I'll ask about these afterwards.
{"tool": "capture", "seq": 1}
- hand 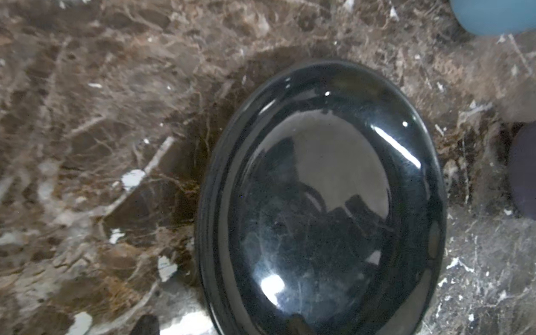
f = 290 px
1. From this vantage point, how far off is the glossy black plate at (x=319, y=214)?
Approx. 155 millimetres
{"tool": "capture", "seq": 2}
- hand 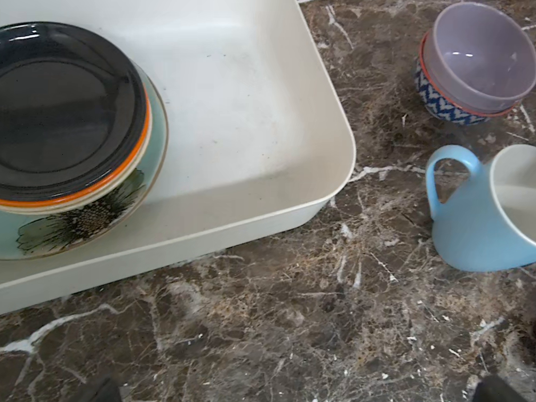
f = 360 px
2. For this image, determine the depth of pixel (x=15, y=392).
Approx. 264 millimetres
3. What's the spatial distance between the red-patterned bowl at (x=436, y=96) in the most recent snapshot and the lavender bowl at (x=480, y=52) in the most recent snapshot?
Approx. 93 millimetres
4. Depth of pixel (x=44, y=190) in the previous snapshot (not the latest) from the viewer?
Approx. 97 millimetres
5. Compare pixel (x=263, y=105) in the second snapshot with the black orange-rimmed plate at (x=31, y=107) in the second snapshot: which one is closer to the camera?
The black orange-rimmed plate at (x=31, y=107) in the second snapshot
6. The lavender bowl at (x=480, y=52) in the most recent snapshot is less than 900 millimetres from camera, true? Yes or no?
Yes
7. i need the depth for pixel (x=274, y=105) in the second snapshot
Approx. 378 millimetres
